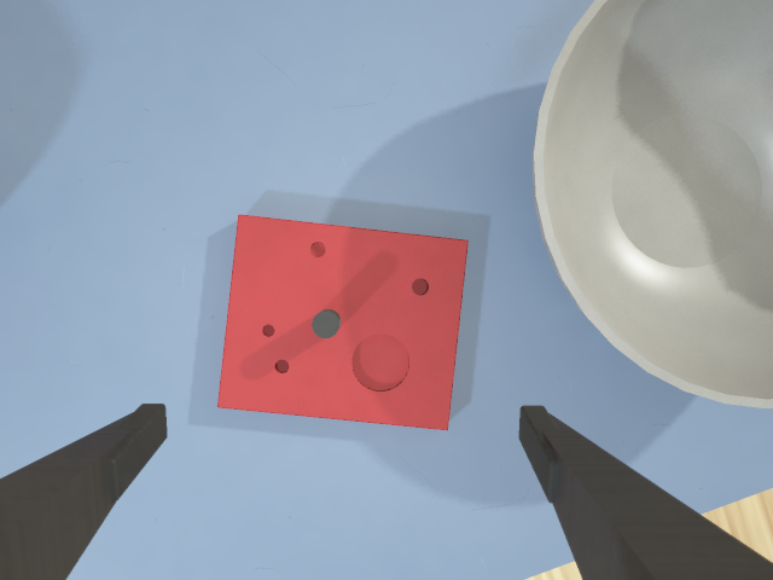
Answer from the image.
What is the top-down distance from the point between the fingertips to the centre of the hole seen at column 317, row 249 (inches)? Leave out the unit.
1.9
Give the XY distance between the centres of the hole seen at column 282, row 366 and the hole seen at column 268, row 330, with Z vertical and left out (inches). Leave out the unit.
0.6
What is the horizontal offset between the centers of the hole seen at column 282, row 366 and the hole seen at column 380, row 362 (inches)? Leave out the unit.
1.5
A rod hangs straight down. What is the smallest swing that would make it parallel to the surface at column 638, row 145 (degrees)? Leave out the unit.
90
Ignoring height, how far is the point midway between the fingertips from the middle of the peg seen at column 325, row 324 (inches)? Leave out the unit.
0.8
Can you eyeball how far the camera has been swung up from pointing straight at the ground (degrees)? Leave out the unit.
3
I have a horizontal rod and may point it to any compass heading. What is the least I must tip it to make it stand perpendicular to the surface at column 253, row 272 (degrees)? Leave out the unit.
90
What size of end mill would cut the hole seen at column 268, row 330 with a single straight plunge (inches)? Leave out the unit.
0.2
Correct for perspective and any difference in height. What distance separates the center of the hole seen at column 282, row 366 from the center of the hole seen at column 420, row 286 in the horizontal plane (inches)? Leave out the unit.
2.4
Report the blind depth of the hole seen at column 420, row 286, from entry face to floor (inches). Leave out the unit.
0.3
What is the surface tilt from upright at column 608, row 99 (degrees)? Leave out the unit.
50
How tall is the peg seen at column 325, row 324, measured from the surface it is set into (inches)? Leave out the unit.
0.9
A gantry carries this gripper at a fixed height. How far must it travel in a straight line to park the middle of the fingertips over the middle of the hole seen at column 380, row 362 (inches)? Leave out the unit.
0.5
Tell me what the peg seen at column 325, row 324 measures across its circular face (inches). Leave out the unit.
0.4
